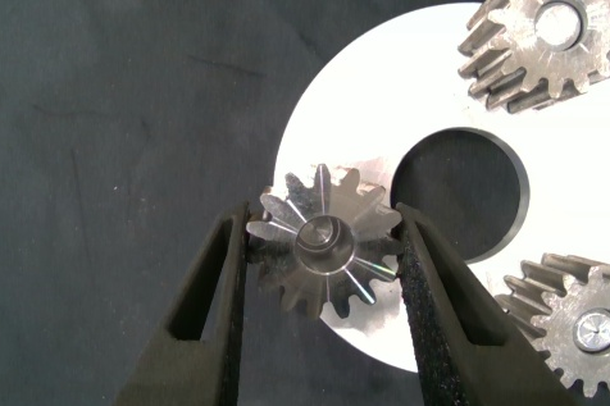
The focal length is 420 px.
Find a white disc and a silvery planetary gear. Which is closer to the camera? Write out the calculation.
White disc: pixel (386, 96), depth ≈ 15.2 cm
Silvery planetary gear: pixel (324, 228), depth ≈ 11.4 cm
Comparison: 11.4 < 15.2
Answer: silvery planetary gear
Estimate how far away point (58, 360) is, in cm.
17.6
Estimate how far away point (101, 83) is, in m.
0.162
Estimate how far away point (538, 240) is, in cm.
15.5
